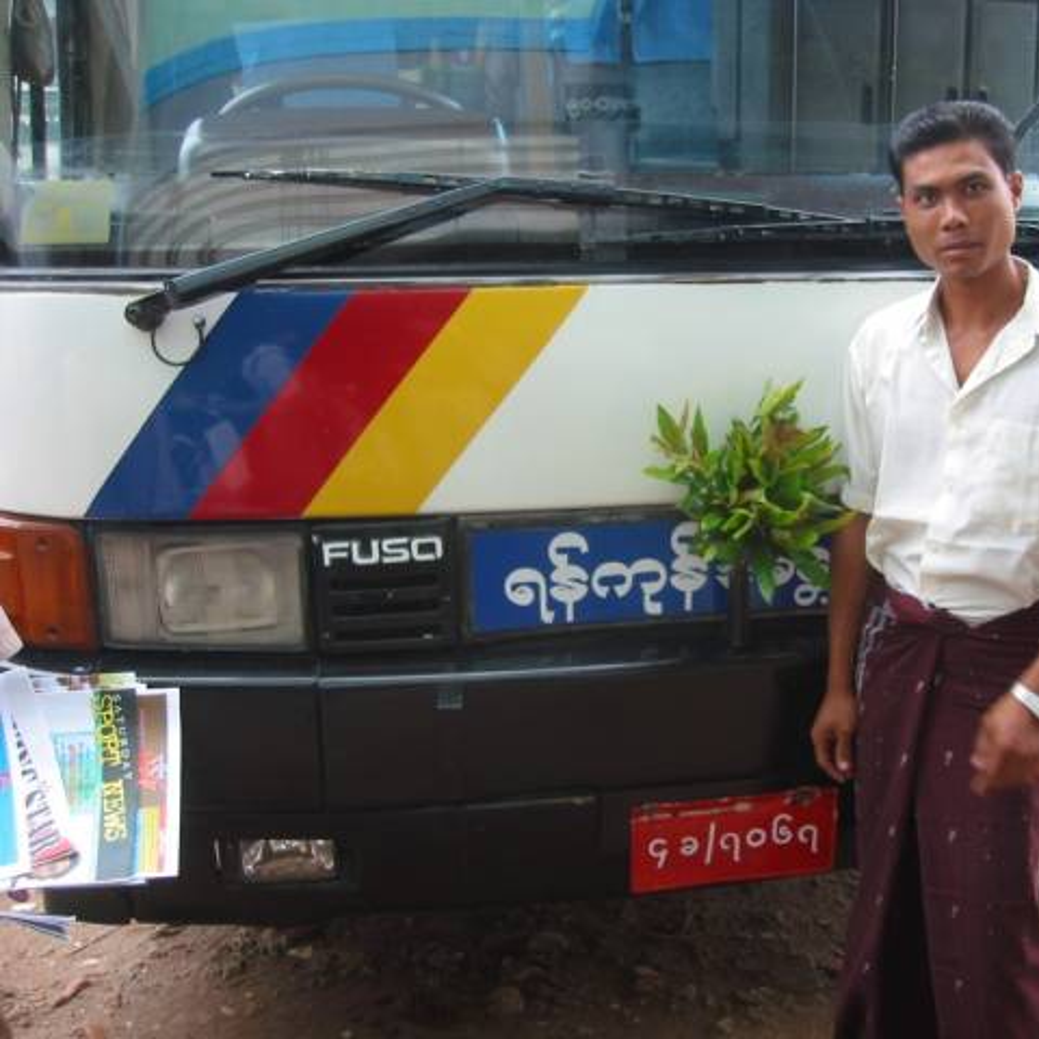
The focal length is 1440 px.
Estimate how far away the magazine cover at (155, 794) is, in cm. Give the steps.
Edges: (159, 689), (157, 878)
True size ≈ 28.5 cm
Size in the image = √((159 - 157)² + (878 - 689)²) = 189 px
Distance from the camera = focal length · true size / size in the image = 1440 · 28.5 / 189 = 217.1 cm
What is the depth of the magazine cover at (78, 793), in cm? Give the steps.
Edges: (64, 674), (73, 884)
True size ≈ 31.1 cm
Size in the image = √((73 - 64)² + (884 - 674)²) = 210 px
Distance from the camera = focal length · true size / size in the image = 1440 · 31.1 / 210 = 213.3 cm
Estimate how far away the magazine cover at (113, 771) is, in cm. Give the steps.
Edges: (115, 685), (117, 880)
True size ≈ 29.1 cm
Size in the image = √((117 - 115)² + (880 - 685)²) = 195 px
Distance from the camera = focal length · true size / size in the image = 1440 · 29.1 / 195 = 214.9 cm
